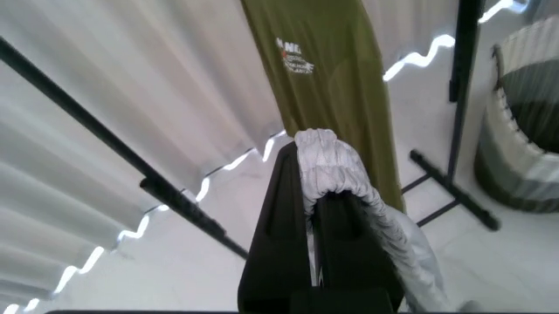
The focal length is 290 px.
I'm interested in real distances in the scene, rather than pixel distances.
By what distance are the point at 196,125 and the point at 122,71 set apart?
1.215 feet

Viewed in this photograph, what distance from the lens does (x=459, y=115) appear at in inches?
29.94

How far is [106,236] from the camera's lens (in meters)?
1.44

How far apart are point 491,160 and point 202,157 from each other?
46.06 inches

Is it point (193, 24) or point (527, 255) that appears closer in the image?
point (527, 255)

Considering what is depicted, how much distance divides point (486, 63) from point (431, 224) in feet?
3.00

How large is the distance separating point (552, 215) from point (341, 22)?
3.230ft

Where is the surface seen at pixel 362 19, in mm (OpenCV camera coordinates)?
(109, -181, 360)

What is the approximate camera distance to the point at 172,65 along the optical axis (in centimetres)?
108.3

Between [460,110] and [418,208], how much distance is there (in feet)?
1.43

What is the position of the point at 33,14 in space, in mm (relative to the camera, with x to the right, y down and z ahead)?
(-725, -433, 822)

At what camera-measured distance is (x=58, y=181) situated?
116.7 cm

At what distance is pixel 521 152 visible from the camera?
2.082 feet

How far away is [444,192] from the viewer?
1041mm

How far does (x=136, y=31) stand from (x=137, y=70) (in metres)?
0.14

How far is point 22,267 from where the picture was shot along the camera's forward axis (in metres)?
1.33

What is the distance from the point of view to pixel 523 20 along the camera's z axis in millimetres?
1448

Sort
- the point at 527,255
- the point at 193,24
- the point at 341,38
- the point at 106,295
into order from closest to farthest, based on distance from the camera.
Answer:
the point at 341,38, the point at 527,255, the point at 193,24, the point at 106,295

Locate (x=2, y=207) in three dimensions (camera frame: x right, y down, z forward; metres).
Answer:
(-1.111, 0.191, 1.119)

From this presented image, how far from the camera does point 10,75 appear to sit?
89.6 centimetres

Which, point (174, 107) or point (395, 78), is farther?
point (395, 78)

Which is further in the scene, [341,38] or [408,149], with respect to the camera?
[408,149]

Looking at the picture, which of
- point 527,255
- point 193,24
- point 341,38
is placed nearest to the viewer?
point 341,38
